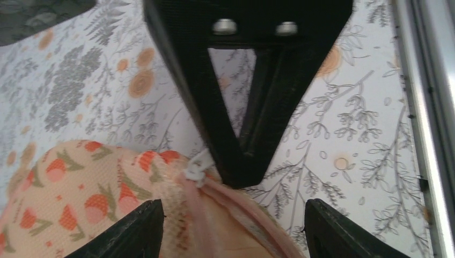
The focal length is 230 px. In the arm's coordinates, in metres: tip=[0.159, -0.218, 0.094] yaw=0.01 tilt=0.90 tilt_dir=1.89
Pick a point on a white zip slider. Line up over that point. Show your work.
White zip slider: at (201, 162)
Where the gripper would land: (278, 219)
Offset right in the picture ≈ -0.013 m
Offset up in the picture ≈ 0.021 m
Picture right, in the arm's axes = (cos(yaw), sin(yaw)) = (cos(0.01), sin(0.01)) = (1.000, 0.010)
Picture up, in the arm's axes = (-sin(yaw), cos(yaw)) = (-0.010, 1.000)
Move = offset right * picture right + offset up * picture up = -0.013 * (1.000, 0.010) + 0.021 * (-0.010, 1.000) = (-0.013, 0.021) m
Goal = tip + move = (0.159, -0.218) + (-0.013, 0.021) = (0.146, -0.197) m
Distance to move = sqrt((-0.013)^2 + 0.021^2) = 0.025 m
Lined up before the move (within 0.02 m)? 0.025 >= 0.02, so no
